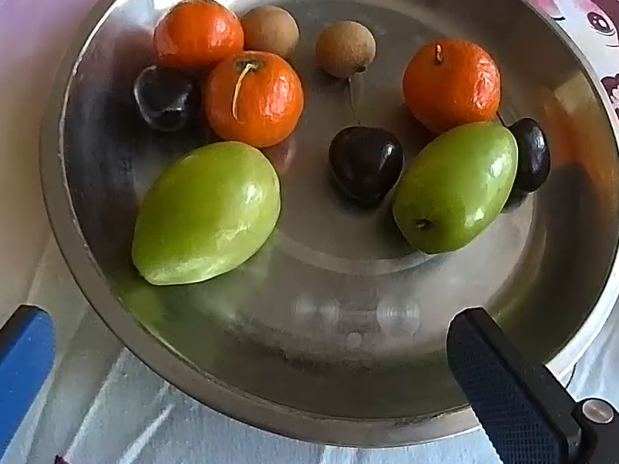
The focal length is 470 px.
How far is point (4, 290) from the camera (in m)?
0.152
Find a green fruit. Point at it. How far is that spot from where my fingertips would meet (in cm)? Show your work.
Where the fingertips would meet: at (250, 301), depth ≈ 12.9 cm
Green fruit: at (206, 216), depth ≈ 14.1 cm
Ahead = object depth - fingertip depth = 14.1 - 12.9 = 1.2 cm
Right of the fingertips ≈ -1.3 cm
Down from the fingertips ≈ -2.3 cm
Total distance = sqrt(ahead^2 + right^2 + down^2) = sqrt(1.2^2 + (-1.3)^2 + (-2.3)^2) = 2.9 cm
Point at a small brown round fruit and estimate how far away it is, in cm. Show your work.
Pixel: (343, 45)
Edges: (333, 24), (356, 73)
Apparent size = sqrt((356 - 333)^2 + (73 - 24)^2) = 54 px
True size ≈ 2.3 cm
Depth = focal length * true size / apparent size = 470 * 2.3 / 54 = 20.0 cm
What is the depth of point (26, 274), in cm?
15.6
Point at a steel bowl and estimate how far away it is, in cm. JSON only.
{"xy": [317, 341], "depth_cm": 15.1}
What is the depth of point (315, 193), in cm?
17.9
